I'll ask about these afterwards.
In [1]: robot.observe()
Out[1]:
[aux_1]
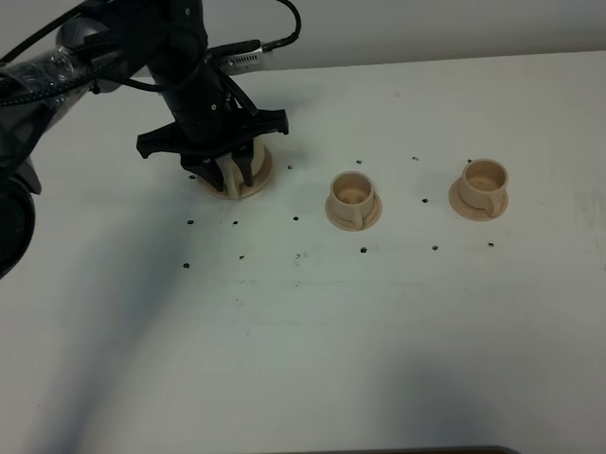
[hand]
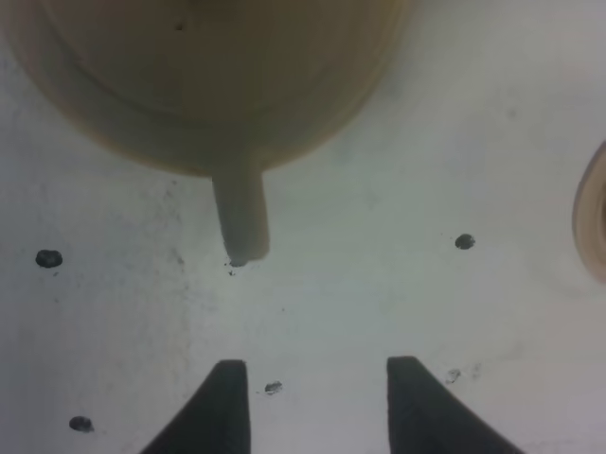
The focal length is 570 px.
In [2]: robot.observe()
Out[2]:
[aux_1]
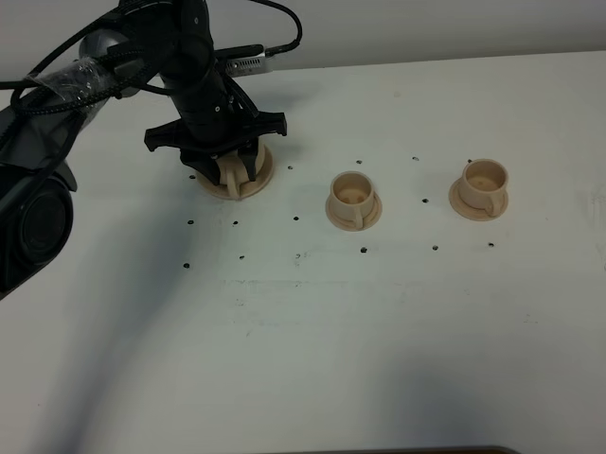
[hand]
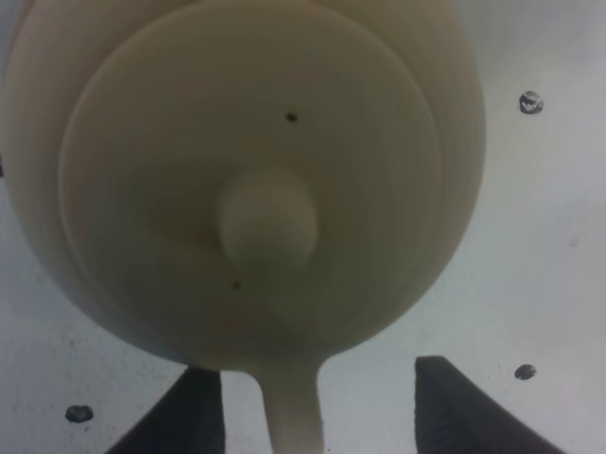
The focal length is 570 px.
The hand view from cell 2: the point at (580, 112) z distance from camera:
16 centimetres.
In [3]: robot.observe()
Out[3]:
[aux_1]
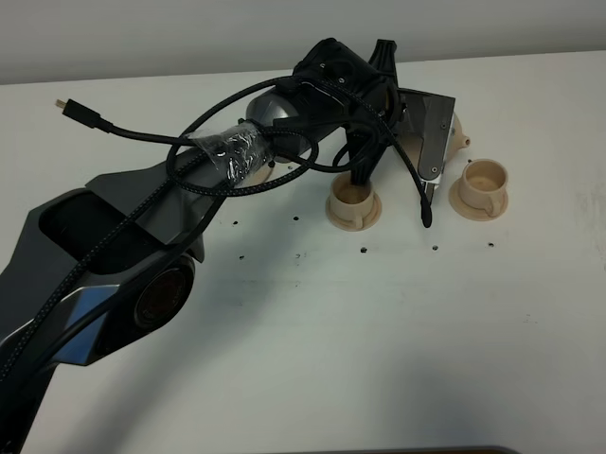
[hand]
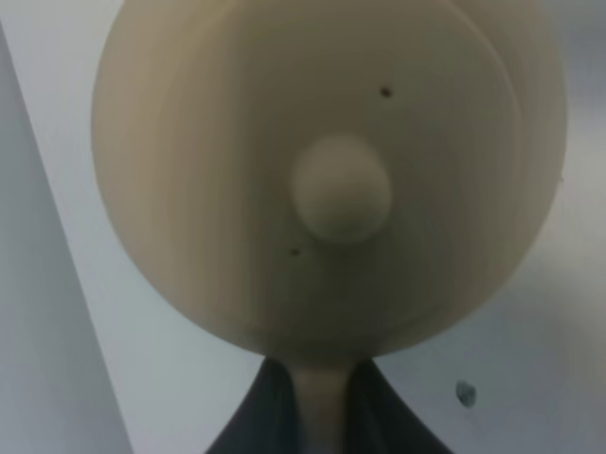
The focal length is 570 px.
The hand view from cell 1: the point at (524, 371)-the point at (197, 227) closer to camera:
The point at (197, 227).
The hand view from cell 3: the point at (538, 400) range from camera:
19 centimetres.
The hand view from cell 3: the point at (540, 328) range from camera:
18 centimetres.
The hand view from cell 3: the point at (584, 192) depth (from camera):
16 centimetres.
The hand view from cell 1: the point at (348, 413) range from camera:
22 centimetres.
